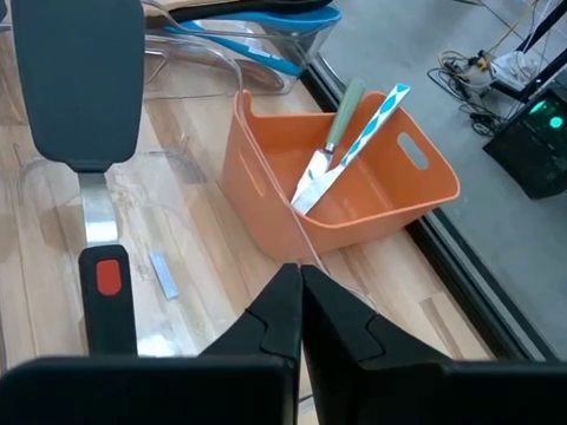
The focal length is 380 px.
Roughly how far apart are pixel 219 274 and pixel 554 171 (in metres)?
2.666

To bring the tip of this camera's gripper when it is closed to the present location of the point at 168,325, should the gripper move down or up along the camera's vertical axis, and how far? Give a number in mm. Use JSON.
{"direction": "down", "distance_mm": 60}

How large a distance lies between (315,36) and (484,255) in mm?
1847

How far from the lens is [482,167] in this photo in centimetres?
248.6

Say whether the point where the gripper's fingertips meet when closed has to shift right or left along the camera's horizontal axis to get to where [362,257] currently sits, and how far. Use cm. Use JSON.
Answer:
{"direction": "right", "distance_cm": 7.1}

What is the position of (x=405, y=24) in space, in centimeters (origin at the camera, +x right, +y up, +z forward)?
(108.2, 167.5, 347.3)

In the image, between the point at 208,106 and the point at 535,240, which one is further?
the point at 535,240

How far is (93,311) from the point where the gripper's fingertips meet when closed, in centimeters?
14.7

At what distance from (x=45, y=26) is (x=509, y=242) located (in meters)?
2.328

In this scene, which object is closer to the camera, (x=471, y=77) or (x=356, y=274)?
(x=356, y=274)

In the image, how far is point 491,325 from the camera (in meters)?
0.376

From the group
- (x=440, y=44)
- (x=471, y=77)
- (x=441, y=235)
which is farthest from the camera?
(x=440, y=44)

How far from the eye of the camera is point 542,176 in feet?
7.936

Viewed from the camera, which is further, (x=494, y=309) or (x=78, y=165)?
(x=494, y=309)

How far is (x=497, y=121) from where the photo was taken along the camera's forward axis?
2919 millimetres

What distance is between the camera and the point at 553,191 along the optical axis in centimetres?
244.7

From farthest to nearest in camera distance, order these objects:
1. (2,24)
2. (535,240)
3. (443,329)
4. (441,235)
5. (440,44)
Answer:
1. (440,44)
2. (535,240)
3. (441,235)
4. (443,329)
5. (2,24)

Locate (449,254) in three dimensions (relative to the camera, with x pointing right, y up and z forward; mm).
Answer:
(170, -43, 404)

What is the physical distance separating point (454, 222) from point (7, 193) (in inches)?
80.61

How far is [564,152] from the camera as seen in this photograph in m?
2.320

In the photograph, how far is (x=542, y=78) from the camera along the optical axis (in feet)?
9.490

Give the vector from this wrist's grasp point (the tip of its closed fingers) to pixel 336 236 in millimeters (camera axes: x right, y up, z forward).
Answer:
(34, 1, 184)

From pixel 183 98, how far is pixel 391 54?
9.568 ft

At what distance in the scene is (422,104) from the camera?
2669 millimetres

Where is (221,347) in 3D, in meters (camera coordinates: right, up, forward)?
(-0.010, -0.022, 0.061)

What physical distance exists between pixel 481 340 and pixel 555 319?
1902mm

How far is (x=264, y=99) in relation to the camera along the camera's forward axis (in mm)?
464
